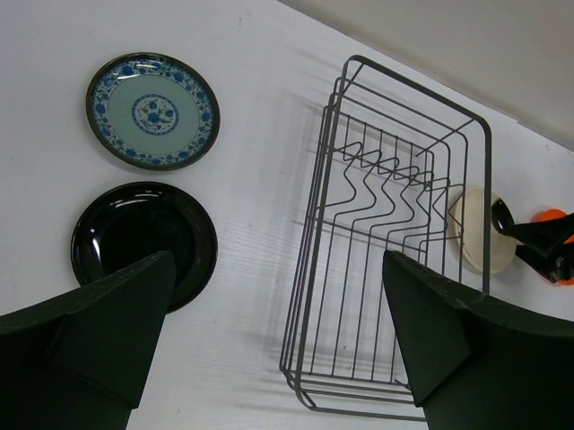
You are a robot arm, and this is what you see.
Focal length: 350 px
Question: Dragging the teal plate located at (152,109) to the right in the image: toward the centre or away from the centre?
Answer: Toward the centre.

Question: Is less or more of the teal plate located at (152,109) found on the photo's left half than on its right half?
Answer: More.

